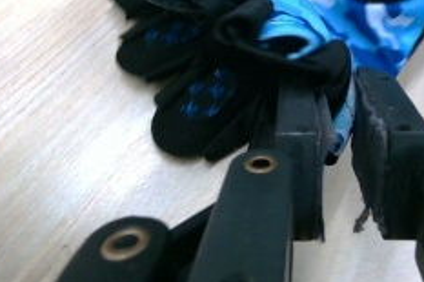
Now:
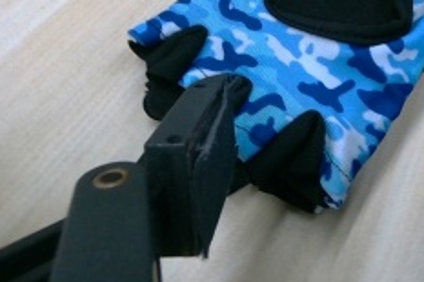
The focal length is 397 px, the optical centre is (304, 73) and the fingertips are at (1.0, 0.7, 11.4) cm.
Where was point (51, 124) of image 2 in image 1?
[5, 71]
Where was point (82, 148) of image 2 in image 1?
[41, 99]
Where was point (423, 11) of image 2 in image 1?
out of view
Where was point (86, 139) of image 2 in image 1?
[46, 89]
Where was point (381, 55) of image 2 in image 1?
[375, 15]
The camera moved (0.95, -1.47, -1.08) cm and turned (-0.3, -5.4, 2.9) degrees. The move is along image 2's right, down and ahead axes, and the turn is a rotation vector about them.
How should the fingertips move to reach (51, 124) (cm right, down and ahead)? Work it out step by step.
In image 1: (5, 71)
Lens distortion: small
Without the rotation = (5, 71) rotated by (0.3, 5.4, -2.9) degrees = (60, 82)
Disparity in y = 82 - 124 = -42 px
Pixels from centre = 82 - 73 = 9 px
Depth = (focal length * move down - pixels from centre * move ahead) / disparity = (397 * (-1.47) - 9 * (-1.08)) / (-42) = (-583.59 - (-9.72)) / (-42) = -573.87 / (-42) = 13.7 cm
Right of the camera = (x - centre x) * depth / focal length = (51 - 304) * 13.7 / 397 = -8.7 cm
Down from the camera = (y - centre y) * depth / focal length = (124 - 73) * 13.7 / 397 = 1.8 cm
From the fingertips = (right, down, depth) - fingertips = (-8.7, 1.8, 13.7) - (1.0, 0.7, 11.4) = (-9.7, 1.1, 2.3) cm
Between the fingers? no
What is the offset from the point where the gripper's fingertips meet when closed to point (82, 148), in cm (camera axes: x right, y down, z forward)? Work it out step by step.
In image 1: (41, 99)
Lens distortion: small
Without the rotation = (41, 99) rotated by (0.3, 5.4, -2.9) degrees = (93, 107)
Disparity in y = 107 - 148 = -41 px
Pixels from centre = 107 - 73 = 34 px
Depth = (focal length * move down - pixels from centre * move ahead) / disparity = (397 * (-1.47) - 34 * (-1.08)) / (-41) = (-583.59 - (-36.72)) / (-41) = -546.87 / (-41) = 13.3 cm
Right of the camera = (x - centre x) * depth / focal length = (82 - 304) * 13.3 / 397 = -7.4 cm
Down from the camera = (y - centre y) * depth / focal length = (148 - 73) * 13.3 / 397 = 2.5 cm
From the fingertips = (right, down, depth) - fingertips = (-7.4, 2.5, 13.3) - (1.0, 0.7, 11.4) = (-8.4, 1.8, 1.9) cm
Between the fingers? no
